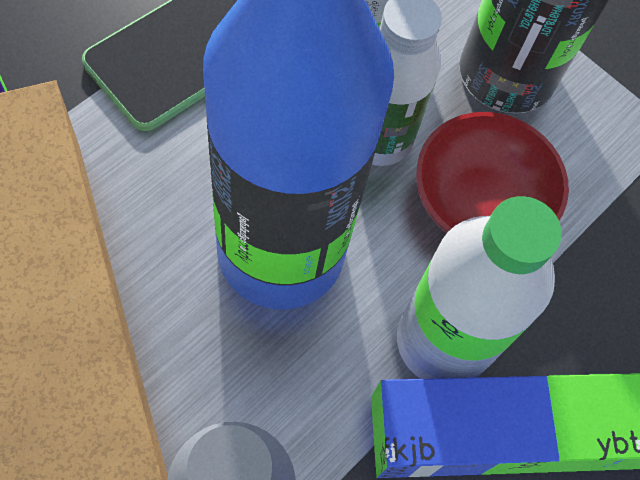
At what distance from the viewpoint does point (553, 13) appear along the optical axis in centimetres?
46.7

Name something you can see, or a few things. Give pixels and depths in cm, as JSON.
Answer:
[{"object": "phone", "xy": [157, 60], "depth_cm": 54.8}]

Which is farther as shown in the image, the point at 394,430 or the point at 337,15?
the point at 394,430

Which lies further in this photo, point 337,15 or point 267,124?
point 267,124

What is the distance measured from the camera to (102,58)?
0.546 metres

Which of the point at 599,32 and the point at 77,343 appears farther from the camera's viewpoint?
the point at 599,32

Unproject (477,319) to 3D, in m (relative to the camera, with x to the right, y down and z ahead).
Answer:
(0.070, 0.036, 0.386)

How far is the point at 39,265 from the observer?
0.420m

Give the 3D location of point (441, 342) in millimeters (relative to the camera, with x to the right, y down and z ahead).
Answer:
(60, 51, 427)

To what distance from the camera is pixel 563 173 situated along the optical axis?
519mm

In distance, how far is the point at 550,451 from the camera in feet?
1.435

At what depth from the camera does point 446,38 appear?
0.583m

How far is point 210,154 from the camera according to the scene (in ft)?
1.264

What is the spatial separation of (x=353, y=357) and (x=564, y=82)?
0.241m

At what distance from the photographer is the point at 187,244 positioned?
0.509m

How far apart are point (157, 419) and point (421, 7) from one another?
259mm

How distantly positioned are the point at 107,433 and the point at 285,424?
0.113 m

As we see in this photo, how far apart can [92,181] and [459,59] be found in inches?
9.94
